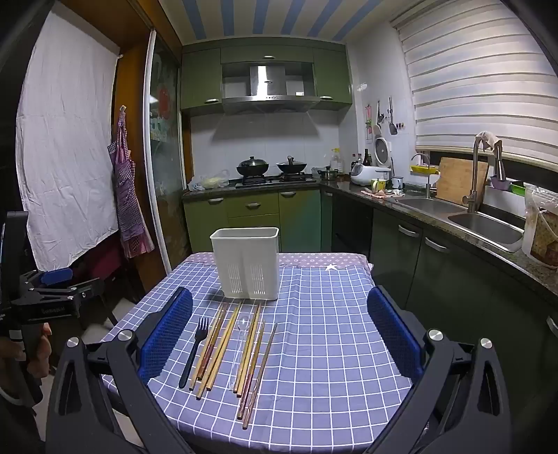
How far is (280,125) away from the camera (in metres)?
2.215

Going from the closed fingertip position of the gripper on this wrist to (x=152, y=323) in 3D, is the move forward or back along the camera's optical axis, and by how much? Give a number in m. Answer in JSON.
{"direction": "back", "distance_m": 0.053}

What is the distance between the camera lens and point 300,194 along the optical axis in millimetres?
1940

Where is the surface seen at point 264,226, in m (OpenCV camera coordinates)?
(-0.116, -0.036, 1.995)

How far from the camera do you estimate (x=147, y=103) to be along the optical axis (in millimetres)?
1008

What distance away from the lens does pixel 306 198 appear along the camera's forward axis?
1.958 meters

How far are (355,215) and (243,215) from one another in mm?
1006

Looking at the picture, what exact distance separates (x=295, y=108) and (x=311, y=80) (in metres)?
0.363

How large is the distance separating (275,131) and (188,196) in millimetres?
1196

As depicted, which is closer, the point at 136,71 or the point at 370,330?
the point at 370,330

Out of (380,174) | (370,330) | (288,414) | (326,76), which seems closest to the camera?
(288,414)

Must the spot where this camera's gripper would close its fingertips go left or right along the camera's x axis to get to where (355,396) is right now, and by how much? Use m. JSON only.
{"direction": "right", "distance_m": 0.112}

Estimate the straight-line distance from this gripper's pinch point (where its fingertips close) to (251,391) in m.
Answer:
0.240

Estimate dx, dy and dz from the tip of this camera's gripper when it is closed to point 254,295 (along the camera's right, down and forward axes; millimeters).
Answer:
(-54, 115, 352)

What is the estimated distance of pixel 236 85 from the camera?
2.010 meters

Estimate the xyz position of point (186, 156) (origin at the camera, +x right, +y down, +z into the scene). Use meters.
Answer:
(-0.947, -0.770, 2.015)

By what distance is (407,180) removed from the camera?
4.701 feet

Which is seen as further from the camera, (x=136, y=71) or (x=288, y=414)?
(x=136, y=71)

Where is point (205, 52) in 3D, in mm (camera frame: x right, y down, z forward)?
(-712, -1774, 1503)

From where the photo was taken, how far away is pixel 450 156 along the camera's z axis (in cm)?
104.5

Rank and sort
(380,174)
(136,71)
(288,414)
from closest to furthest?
(288,414), (136,71), (380,174)

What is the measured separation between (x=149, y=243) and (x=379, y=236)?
4.870 ft

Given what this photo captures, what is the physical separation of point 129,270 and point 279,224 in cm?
141.1

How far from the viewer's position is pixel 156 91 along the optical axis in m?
1.181

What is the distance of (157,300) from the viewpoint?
477mm

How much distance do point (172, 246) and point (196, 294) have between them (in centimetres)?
119.1
